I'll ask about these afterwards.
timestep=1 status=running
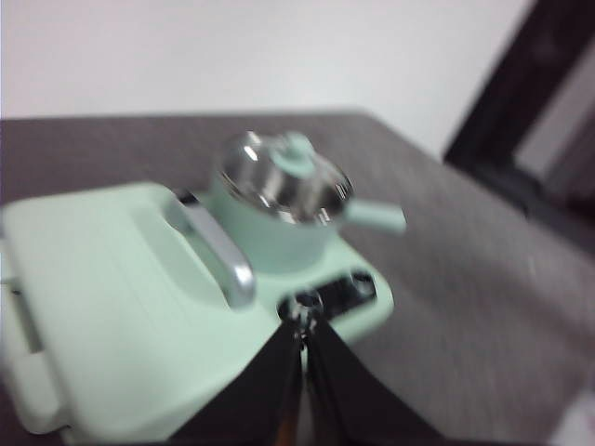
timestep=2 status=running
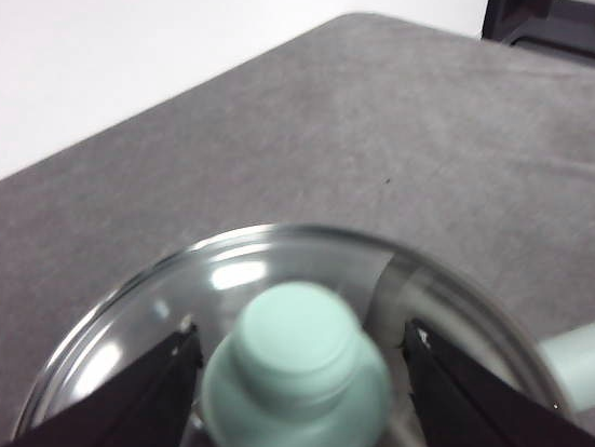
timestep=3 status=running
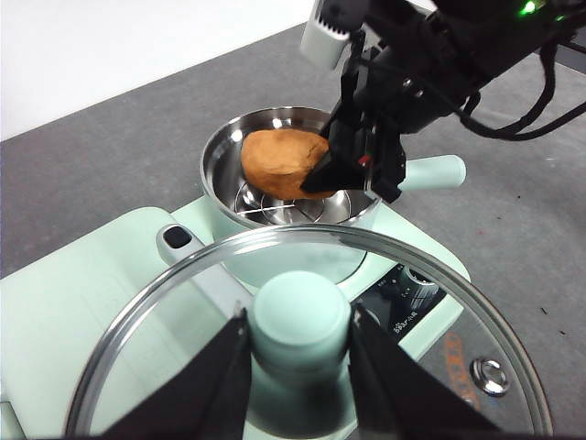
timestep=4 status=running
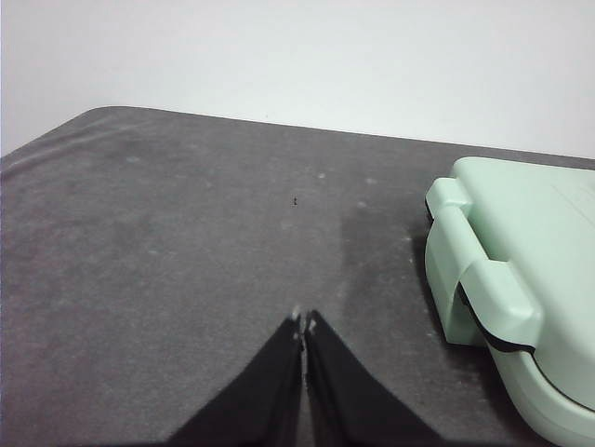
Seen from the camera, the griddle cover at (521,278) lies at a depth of 0.239 meters.
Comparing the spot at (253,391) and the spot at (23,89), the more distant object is the spot at (23,89).
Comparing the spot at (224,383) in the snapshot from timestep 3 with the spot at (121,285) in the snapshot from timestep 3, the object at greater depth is the spot at (121,285) in the snapshot from timestep 3.
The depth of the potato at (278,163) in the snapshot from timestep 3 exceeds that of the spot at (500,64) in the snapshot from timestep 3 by 0.087 meters.
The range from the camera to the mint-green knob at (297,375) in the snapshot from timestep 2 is 0.109 meters.
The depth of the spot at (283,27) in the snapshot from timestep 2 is 0.696 meters.
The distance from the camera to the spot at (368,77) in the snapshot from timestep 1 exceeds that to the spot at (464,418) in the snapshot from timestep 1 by 0.672 meters.
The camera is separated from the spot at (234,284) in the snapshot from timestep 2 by 0.202 meters.
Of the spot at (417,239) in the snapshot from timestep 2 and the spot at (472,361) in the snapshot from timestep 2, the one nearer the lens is the spot at (472,361) in the snapshot from timestep 2.
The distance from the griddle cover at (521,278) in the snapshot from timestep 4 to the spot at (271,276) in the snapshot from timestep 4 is 0.186 meters.
